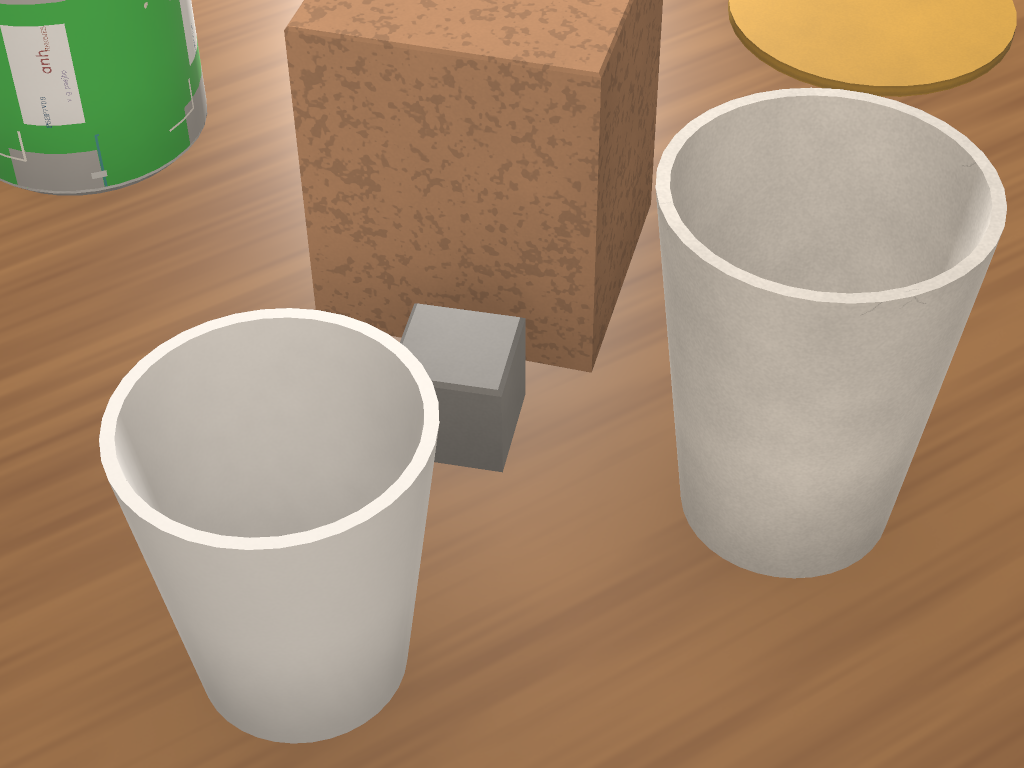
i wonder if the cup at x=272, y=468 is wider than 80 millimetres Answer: No
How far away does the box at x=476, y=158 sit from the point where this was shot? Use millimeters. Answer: 434 millimetres
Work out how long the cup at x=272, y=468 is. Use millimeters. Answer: 93 millimetres
